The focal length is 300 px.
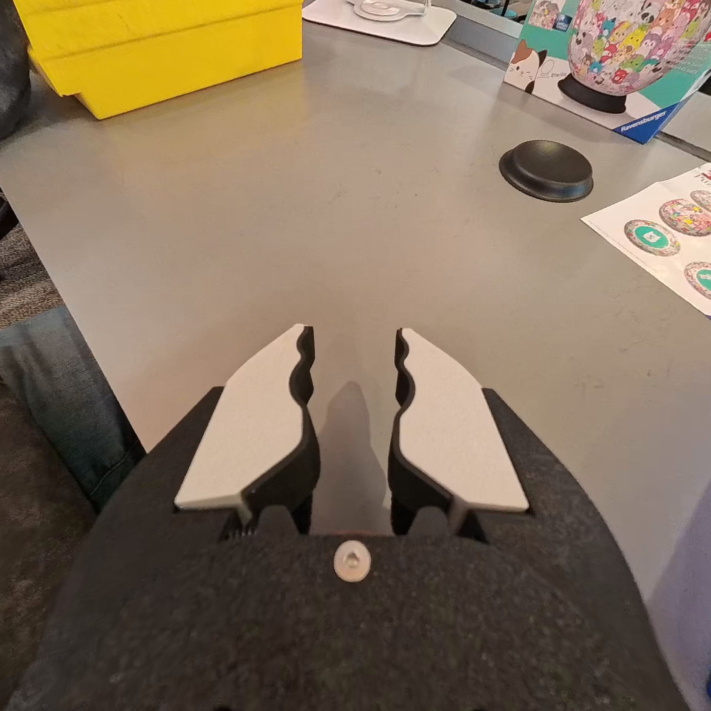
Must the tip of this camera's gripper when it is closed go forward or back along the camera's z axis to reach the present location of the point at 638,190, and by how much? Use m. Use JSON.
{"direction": "forward", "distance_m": 0.150}

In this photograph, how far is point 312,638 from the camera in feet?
0.135

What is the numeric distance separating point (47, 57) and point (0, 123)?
7.3 cm

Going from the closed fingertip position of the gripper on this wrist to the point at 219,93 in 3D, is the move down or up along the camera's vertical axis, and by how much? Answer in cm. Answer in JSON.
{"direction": "up", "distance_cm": 29.3}

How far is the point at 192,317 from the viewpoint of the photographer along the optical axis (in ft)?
0.659

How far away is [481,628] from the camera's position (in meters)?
0.042

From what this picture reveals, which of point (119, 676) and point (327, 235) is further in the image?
point (327, 235)

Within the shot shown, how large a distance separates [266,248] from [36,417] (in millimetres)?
254

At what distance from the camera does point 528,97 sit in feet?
1.241

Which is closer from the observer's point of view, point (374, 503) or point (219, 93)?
point (374, 503)

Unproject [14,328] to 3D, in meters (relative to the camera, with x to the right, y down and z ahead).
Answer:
(-0.344, -0.027, 0.301)

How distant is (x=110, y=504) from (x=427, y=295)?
0.204 meters

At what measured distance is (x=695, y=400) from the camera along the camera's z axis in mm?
189

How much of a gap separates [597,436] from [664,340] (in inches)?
3.97

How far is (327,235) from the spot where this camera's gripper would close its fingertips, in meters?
0.136

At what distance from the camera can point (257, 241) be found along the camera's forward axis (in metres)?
0.237

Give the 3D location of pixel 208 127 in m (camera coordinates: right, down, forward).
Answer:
(-0.153, -0.237, 0.310)

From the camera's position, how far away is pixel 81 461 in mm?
275

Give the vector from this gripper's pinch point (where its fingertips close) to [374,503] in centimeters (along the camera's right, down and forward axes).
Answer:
(1.0, 8.6, 1.1)

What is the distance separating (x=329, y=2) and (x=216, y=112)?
14.97 inches

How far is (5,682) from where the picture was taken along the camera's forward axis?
14.8 cm

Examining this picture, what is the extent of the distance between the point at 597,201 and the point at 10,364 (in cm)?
56.5

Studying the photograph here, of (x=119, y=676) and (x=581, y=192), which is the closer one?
(x=119, y=676)

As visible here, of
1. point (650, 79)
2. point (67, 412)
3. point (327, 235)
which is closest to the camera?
point (327, 235)

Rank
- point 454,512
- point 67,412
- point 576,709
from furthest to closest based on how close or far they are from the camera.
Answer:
1. point 67,412
2. point 454,512
3. point 576,709

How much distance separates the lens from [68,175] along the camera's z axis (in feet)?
0.863

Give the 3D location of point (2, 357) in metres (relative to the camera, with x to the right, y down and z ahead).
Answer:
(-0.324, 0.002, 0.274)
